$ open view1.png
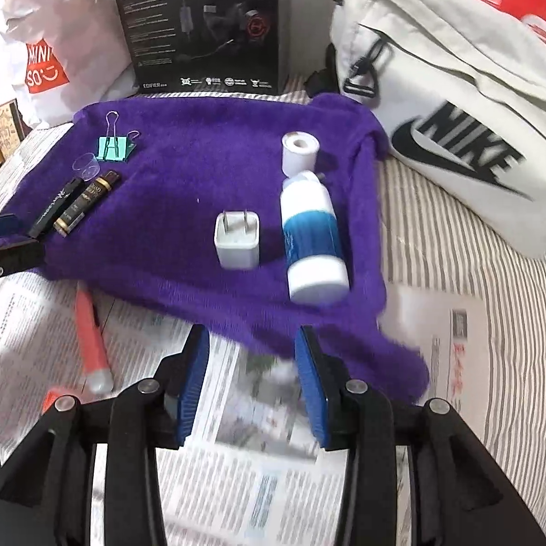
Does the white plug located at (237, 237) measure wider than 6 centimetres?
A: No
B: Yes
A
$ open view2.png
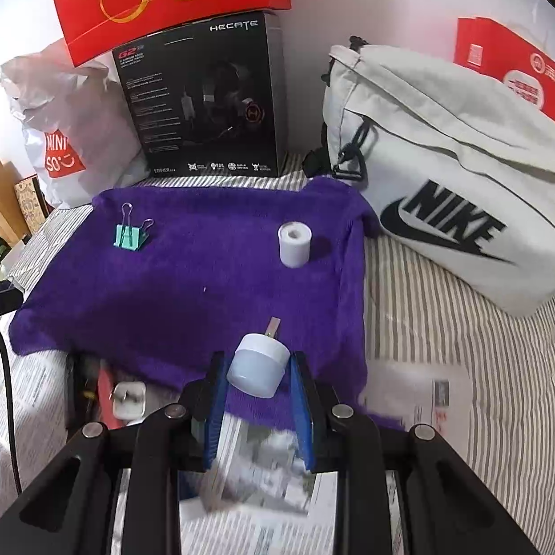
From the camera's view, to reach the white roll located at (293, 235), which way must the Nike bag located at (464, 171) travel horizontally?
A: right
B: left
B
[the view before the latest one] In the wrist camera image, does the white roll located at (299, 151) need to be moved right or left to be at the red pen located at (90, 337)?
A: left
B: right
A
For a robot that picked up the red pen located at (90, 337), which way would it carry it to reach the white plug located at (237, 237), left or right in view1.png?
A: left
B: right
B
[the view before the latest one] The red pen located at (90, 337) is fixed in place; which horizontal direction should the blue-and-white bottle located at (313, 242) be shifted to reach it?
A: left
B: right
A
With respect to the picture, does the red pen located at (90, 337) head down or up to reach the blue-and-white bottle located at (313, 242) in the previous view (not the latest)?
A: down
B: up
B
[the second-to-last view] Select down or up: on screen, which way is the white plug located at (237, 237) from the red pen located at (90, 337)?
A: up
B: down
A
